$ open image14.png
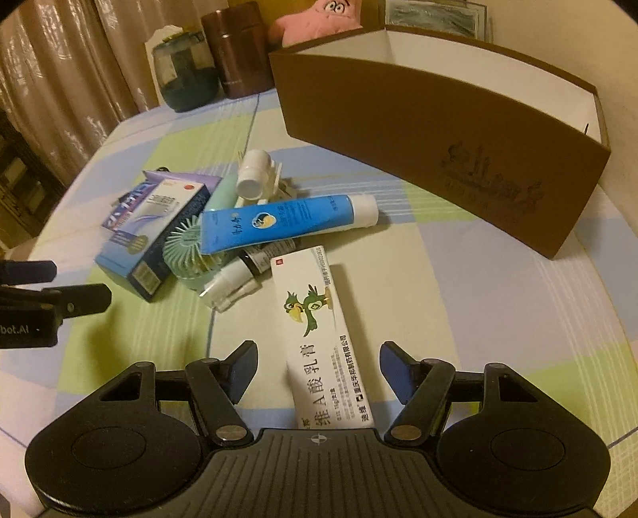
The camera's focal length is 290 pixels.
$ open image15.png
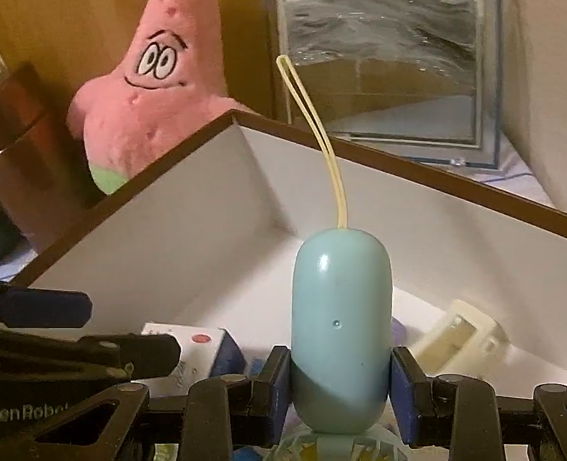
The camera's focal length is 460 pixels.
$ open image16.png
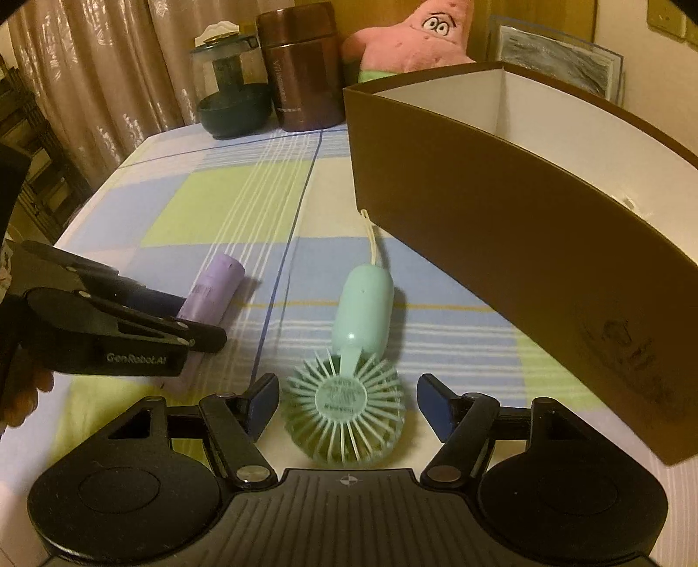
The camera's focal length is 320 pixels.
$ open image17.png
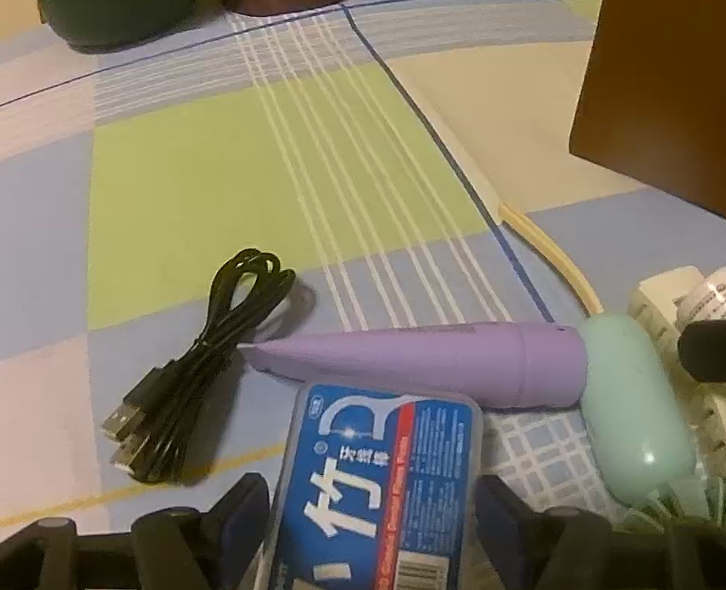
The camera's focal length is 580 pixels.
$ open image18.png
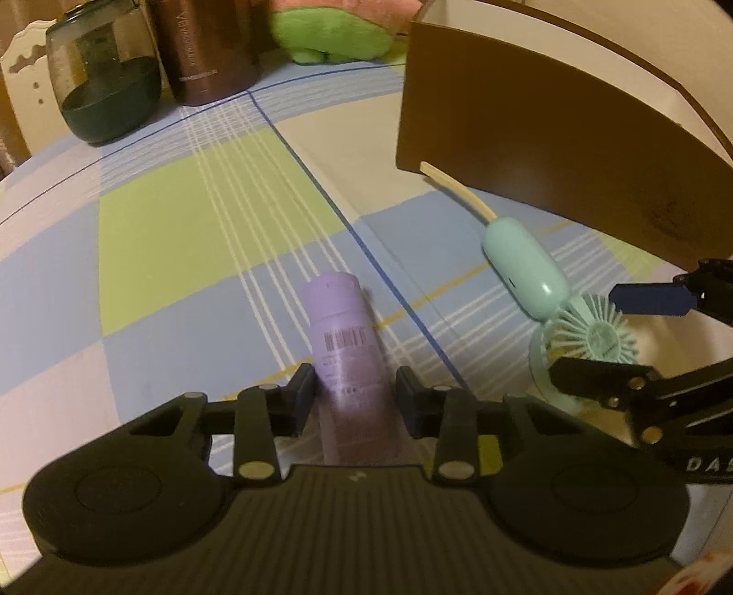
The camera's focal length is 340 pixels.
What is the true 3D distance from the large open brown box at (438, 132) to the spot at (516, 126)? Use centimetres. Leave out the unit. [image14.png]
6.8
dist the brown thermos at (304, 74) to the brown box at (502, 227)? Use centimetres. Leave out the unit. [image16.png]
35.6
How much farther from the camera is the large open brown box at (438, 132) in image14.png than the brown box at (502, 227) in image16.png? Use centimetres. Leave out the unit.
4.2
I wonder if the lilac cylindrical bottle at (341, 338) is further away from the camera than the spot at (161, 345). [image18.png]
no
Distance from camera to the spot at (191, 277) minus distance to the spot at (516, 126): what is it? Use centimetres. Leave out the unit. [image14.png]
6.9
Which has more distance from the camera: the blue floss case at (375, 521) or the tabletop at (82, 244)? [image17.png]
tabletop
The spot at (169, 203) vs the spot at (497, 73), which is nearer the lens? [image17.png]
spot at (169, 203)
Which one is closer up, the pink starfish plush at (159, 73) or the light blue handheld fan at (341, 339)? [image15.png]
light blue handheld fan
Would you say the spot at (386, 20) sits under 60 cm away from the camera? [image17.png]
yes
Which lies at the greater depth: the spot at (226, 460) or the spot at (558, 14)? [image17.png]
spot at (558, 14)
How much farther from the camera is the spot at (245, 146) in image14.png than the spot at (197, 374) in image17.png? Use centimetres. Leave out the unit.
18.3
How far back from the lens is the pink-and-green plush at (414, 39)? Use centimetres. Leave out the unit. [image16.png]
30.2
